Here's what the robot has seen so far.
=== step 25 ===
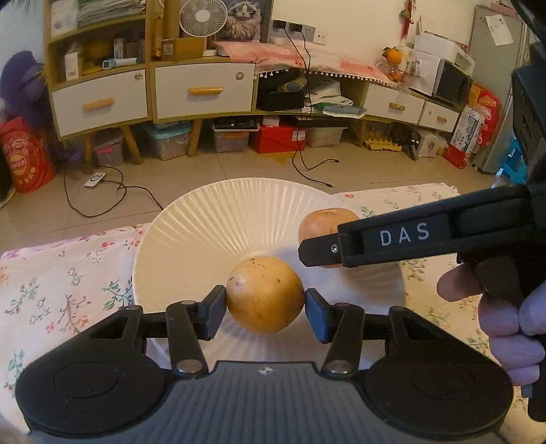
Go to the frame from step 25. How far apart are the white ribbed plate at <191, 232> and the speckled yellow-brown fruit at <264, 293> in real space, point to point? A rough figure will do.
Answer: roughly 105 mm
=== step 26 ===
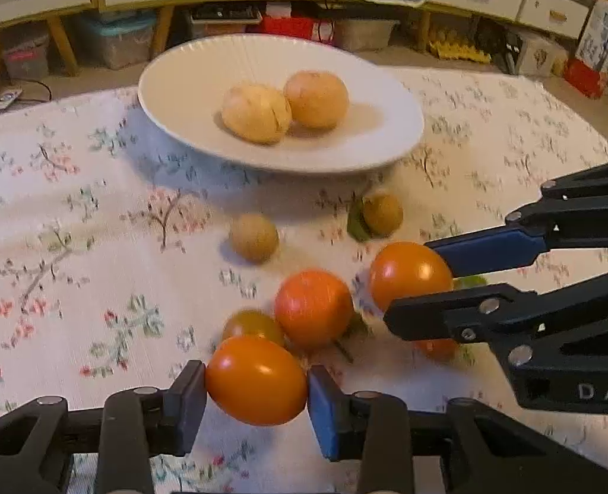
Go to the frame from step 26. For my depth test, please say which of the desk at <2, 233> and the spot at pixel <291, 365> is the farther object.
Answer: Farther: the desk at <2, 233>
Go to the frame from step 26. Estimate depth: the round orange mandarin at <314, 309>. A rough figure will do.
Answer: The depth is 204 mm.
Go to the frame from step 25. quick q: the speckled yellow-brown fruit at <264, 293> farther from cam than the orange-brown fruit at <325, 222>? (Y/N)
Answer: N.
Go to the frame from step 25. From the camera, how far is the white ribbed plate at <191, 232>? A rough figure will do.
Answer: The depth is 214 mm.
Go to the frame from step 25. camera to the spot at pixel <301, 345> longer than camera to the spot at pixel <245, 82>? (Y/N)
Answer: N.
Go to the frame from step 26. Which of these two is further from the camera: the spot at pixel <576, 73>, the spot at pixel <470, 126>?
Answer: The spot at pixel <576, 73> is further.
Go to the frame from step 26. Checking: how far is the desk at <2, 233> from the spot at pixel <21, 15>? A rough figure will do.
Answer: Roughly 903 mm in a straight line.
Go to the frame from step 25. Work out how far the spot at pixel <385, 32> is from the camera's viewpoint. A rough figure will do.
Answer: Close to 1009 mm.
